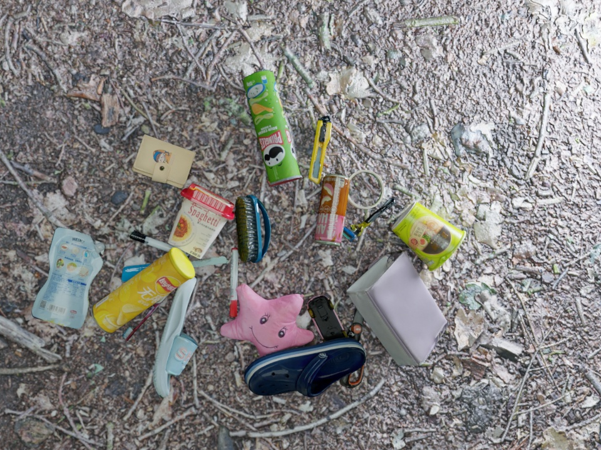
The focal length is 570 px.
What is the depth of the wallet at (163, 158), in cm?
120.2
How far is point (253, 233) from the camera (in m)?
1.17
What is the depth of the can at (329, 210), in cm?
121.7
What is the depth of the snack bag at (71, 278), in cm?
116.7
